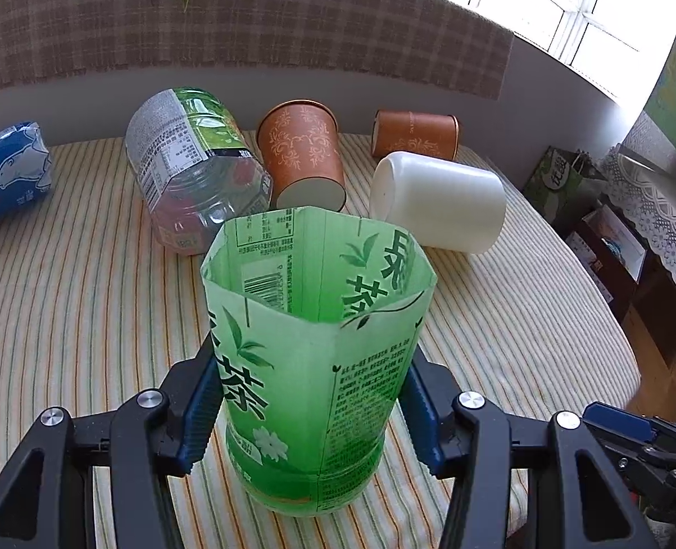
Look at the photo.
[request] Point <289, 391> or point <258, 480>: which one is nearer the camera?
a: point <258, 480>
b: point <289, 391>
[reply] b: point <289, 391>
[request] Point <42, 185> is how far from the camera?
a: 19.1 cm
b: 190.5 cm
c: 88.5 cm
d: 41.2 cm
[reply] a: 19.1 cm
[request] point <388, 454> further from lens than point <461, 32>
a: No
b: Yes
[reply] a: No
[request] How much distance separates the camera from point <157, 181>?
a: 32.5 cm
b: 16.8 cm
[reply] b: 16.8 cm
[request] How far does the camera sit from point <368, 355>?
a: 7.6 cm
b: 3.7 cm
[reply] a: 7.6 cm
